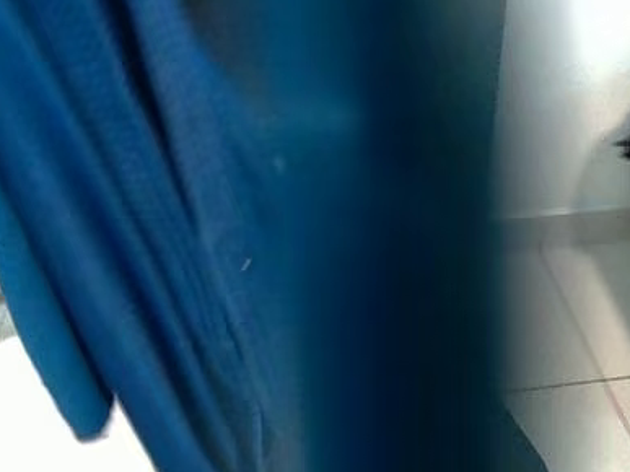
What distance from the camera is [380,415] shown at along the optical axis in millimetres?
83

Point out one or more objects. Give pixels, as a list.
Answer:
- garment (54, 181)

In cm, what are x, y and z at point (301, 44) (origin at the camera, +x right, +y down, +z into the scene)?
(-0.2, -2.4, 8.4)

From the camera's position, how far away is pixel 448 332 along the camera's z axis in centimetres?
8.4

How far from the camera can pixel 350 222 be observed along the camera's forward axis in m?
0.08

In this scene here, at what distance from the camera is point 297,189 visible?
8.6cm

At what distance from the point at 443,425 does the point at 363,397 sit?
0.035 feet

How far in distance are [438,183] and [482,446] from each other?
1.34 inches

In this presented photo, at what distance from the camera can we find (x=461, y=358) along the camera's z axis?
85 mm

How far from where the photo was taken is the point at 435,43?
83 millimetres

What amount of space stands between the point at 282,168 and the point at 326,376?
0.092 feet

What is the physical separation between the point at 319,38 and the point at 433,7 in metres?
0.01

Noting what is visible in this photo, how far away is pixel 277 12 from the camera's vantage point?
0.09 meters

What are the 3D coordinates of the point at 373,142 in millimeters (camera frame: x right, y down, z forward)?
(8, -12, 83)

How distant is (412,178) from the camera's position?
0.08m
